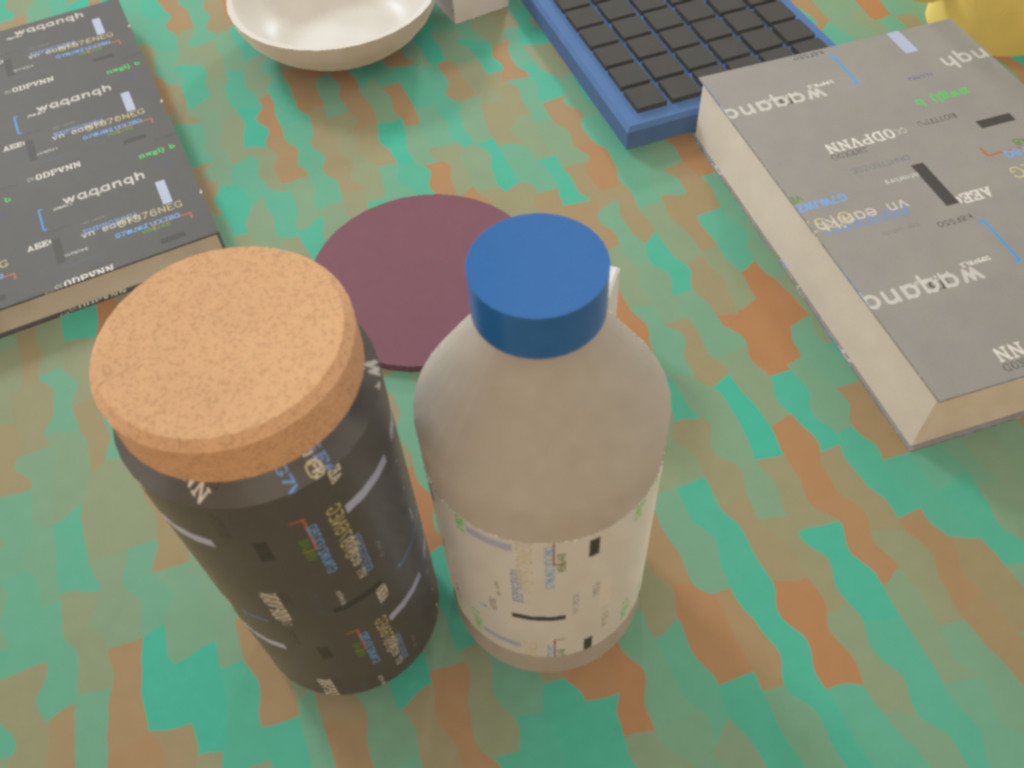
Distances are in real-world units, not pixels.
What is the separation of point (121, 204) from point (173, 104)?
0.10 m

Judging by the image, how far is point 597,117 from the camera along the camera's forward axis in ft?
1.51

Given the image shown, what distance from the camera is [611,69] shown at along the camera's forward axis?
0.46 meters

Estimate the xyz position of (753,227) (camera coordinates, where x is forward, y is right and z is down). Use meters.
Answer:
(0.410, 0.111, -0.072)

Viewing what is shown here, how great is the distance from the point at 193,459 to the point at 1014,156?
36.3 centimetres

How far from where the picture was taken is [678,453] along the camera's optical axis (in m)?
0.34

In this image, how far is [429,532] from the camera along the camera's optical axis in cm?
32.5

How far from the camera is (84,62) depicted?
48.4 centimetres

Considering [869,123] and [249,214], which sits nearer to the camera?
[869,123]

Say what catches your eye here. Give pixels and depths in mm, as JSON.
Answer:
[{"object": "jar", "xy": [274, 458], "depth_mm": 180}]

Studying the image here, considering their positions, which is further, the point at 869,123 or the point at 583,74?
the point at 583,74

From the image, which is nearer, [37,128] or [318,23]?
[37,128]

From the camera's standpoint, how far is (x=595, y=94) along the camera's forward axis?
0.46m

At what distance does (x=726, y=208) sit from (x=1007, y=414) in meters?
0.15

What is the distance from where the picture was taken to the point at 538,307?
6.99 inches

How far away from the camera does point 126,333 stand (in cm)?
18.9

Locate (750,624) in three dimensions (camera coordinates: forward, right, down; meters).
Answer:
(0.300, 0.080, 0.081)

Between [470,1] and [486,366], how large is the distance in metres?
0.38
